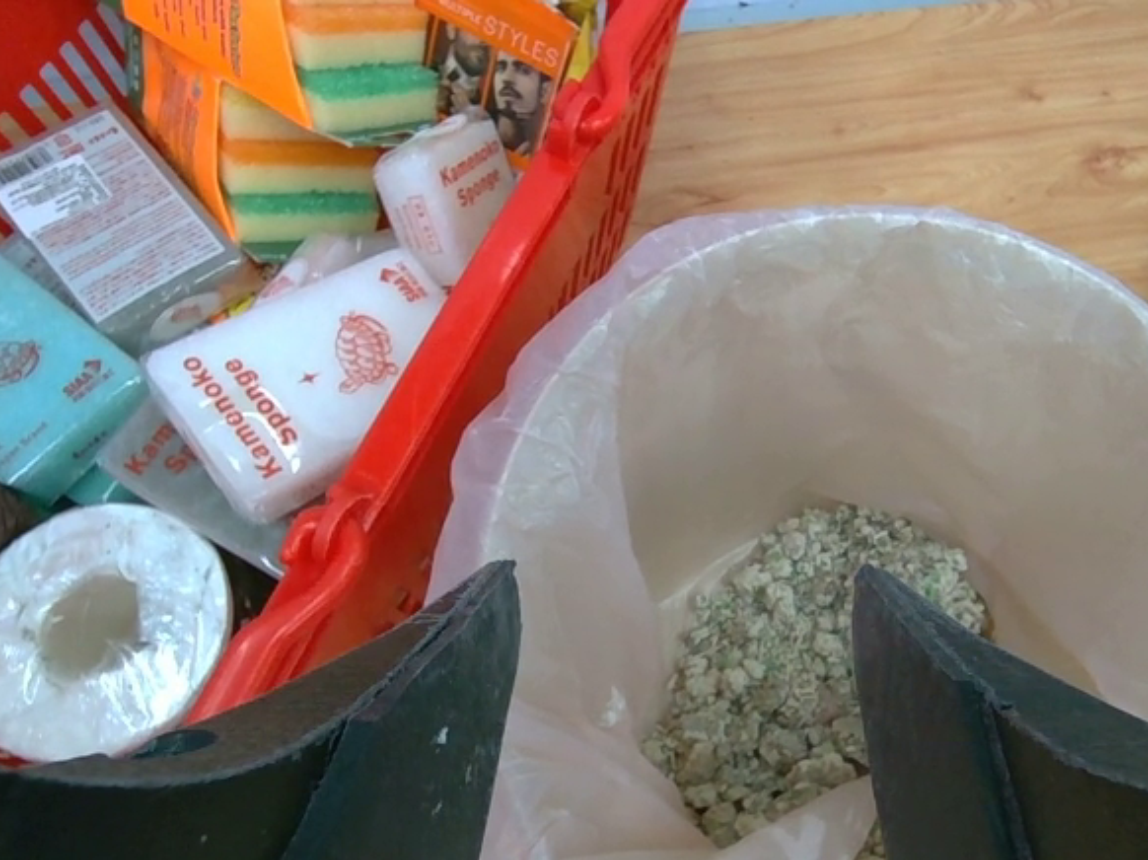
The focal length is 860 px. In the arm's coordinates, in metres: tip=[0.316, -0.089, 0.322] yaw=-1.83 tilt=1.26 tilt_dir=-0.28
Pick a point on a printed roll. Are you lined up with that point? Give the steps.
Printed roll: pixel (93, 622)
Spot straight below the gripper: (642, 728)
Offset right in the image ≈ -0.214 m
Offset up in the image ≈ 0.027 m
Image right, in the arm's axes = (cos(yaw), sin(yaw)) = (cos(-1.83), sin(-1.83)) = (-0.256, -0.967)
Image up, in the arm's axes = (-sin(yaw), cos(yaw)) = (0.967, -0.256)
Move = offset right · image right + offset up · image up = -0.214 · (-0.256, -0.967) + 0.027 · (0.967, -0.256) = (0.081, 0.200) m
Target = tip + move = (0.316, -0.089) + (0.081, 0.200) = (0.397, 0.111) m
Distance to move = √(0.081² + 0.200²) = 0.216 m
Lined up (within 0.02 m)? 0.216 ≥ 0.02, so no
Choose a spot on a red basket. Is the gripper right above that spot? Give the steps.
Red basket: pixel (34, 68)
Spot straight below the gripper: (642, 728)
Offset right in the image ≈ -0.298 m
Offset up in the image ≈ 0.285 m
Image right, in the arm's axes = (cos(yaw), sin(yaw)) = (cos(-1.83), sin(-1.83)) = (-0.256, -0.967)
Image up, in the arm's axes = (-sin(yaw), cos(yaw)) = (0.967, -0.256)
Move = offset right · image right + offset up · image up = -0.298 · (-0.256, -0.967) + 0.285 · (0.967, -0.256) = (0.352, 0.215) m
Target = tip + move = (0.316, -0.089) + (0.352, 0.215) = (0.668, 0.126) m
Distance to move = √(0.352² + 0.215²) = 0.412 m
Lined up (within 0.02 m)? 0.412 ≥ 0.02, so no
